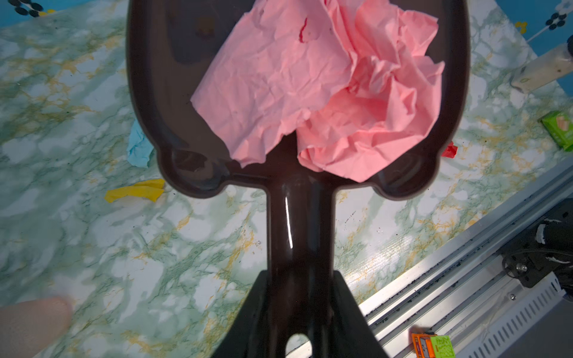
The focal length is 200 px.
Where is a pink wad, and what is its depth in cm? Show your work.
Location: (323, 69)
Opposite edges: (208, 68), (440, 100)
Apparent size = √((440 − 208)² + (100 − 68)²) = 234 px
Actual size ≈ 9.1 cm
Distance = focal length × actual size ÷ apparent size = 200 × 9.1 ÷ 234 = 7.8 cm
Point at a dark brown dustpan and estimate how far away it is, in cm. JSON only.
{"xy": [299, 299], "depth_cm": 7.3}
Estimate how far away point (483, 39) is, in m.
0.468
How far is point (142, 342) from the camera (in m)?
0.291
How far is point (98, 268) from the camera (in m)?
0.305
